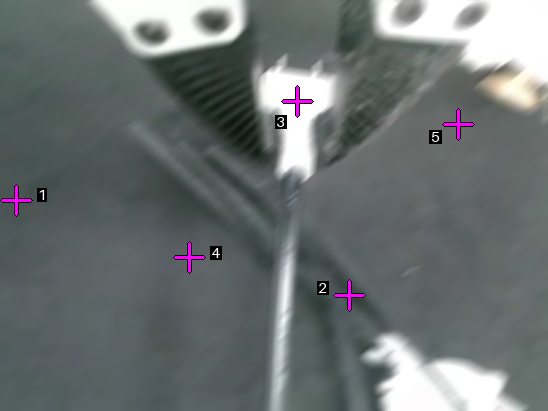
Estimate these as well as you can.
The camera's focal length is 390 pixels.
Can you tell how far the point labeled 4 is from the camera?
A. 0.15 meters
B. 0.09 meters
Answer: A. 0.15 meters
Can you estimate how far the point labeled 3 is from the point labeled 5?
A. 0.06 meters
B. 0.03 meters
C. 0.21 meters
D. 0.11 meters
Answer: D. 0.11 meters
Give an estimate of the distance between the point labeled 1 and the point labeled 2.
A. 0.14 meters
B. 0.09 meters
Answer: A. 0.14 meters
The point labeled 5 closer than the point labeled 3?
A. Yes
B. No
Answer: B. No
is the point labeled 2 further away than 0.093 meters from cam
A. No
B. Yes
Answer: B. Yes
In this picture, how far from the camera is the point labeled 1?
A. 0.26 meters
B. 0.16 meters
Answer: B. 0.16 meters
